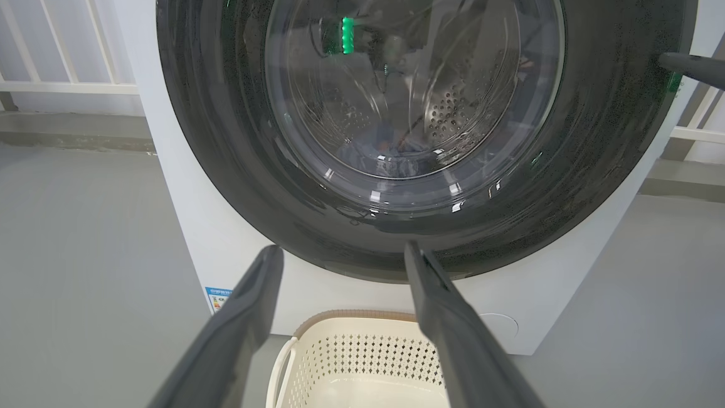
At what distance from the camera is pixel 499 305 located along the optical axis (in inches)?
18.32

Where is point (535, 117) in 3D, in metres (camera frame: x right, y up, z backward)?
(0.169, 0.085, -0.299)

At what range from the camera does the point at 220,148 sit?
311mm

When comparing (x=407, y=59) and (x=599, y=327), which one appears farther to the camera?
(x=599, y=327)

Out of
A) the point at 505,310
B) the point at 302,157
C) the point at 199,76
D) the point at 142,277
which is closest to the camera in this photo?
the point at 199,76

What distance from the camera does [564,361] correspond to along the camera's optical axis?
54.8 cm

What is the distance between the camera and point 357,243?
0.371 meters

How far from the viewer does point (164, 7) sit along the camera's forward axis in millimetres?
229

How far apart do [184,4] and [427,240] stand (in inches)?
12.87

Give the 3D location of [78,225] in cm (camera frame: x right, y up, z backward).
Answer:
(-76.1, -5.7, -77.3)

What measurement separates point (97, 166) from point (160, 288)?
653 mm

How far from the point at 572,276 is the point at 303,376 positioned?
1.333ft

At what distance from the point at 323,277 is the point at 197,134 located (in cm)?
26.0

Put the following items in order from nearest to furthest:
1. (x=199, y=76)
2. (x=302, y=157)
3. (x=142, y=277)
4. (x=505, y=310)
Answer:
(x=199, y=76) < (x=302, y=157) < (x=505, y=310) < (x=142, y=277)

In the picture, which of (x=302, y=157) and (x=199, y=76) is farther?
(x=302, y=157)

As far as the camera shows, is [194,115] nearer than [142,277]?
Yes

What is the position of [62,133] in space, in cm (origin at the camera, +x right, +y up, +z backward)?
(-104.0, 24.4, -98.0)

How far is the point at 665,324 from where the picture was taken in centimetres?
62.0

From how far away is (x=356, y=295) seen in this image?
47.0 centimetres

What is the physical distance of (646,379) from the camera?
522 mm

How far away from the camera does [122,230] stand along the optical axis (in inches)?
30.33

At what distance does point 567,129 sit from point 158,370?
67.2cm

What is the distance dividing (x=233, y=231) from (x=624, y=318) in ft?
2.534
